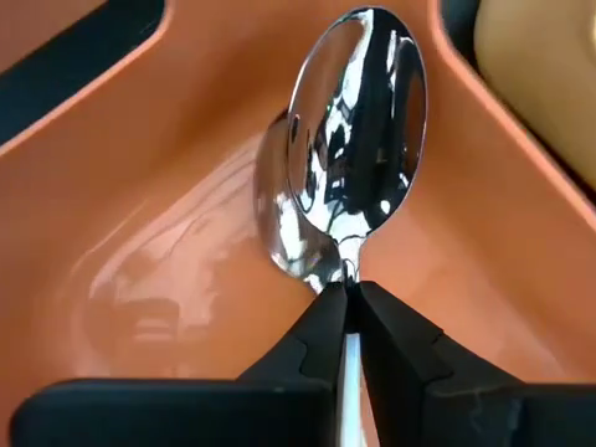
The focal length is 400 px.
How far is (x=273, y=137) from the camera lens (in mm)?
125

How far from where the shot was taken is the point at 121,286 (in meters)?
0.121

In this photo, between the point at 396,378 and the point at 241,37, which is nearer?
the point at 396,378

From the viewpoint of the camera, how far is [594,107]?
10.7cm

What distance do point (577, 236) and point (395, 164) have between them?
0.048 m

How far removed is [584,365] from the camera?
125 mm

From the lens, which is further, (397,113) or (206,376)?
(206,376)

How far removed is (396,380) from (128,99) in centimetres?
7.8

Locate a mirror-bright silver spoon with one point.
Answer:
[352, 137]

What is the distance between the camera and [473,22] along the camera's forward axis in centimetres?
15.0

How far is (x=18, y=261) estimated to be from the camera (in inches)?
3.79

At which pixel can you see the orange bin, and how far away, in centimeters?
[134, 248], 12.1 centimeters

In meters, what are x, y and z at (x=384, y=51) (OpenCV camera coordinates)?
(0.021, -0.041, 0.095)

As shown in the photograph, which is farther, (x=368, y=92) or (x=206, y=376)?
(x=206, y=376)

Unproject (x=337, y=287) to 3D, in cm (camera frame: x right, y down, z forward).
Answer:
(1.0, 1.6, 10.0)

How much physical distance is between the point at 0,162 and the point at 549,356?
163mm

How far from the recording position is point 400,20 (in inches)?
3.71

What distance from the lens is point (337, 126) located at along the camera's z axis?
10.1 centimetres

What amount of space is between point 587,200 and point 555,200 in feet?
0.217
